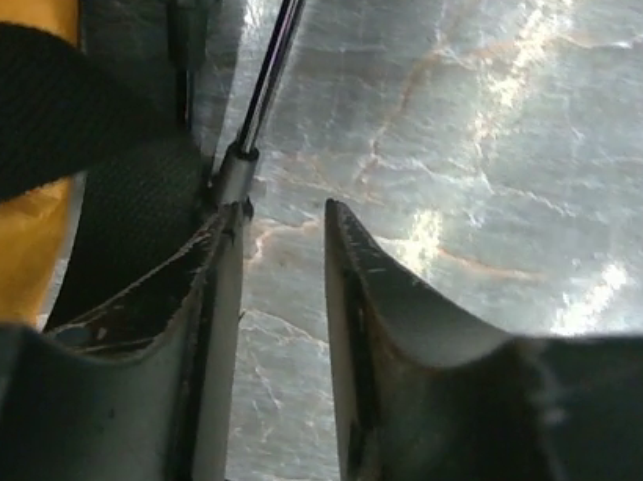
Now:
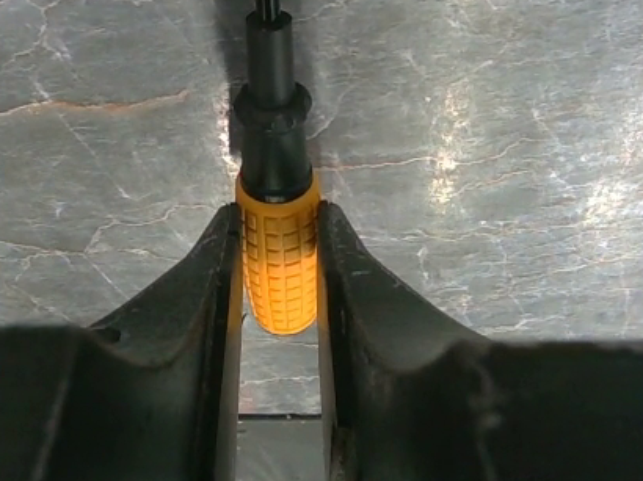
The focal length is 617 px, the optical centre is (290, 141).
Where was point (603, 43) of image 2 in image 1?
out of view
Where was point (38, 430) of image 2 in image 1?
on the gripper
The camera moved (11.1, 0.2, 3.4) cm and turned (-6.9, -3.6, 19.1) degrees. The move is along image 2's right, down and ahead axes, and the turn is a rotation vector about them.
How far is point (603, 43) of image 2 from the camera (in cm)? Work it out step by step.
In image 1: out of view, so can't triangulate
Depth ≈ 12.7 cm
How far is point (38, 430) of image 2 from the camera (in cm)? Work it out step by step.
In image 1: it moves with the camera, so can't triangulate
Depth ≈ 3.1 cm
